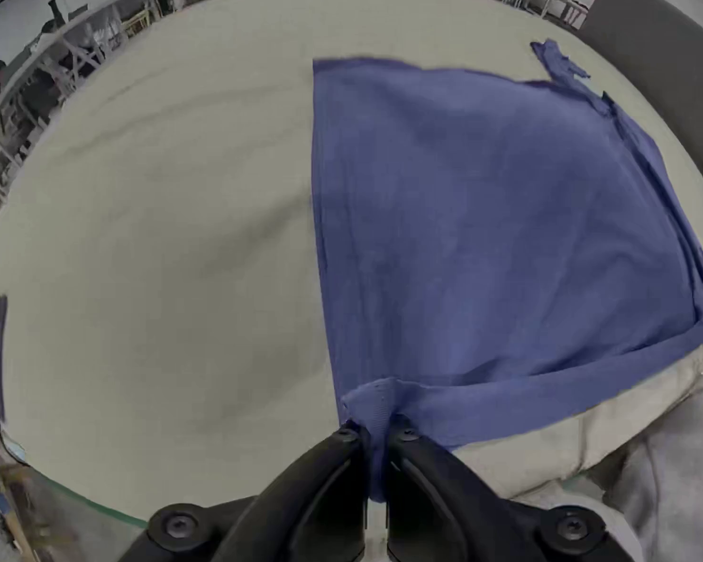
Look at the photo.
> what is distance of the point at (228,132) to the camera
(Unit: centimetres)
20.9
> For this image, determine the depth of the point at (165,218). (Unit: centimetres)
20.1
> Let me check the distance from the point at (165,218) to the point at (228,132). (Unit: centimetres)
9.4
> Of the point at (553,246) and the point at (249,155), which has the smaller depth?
point at (553,246)
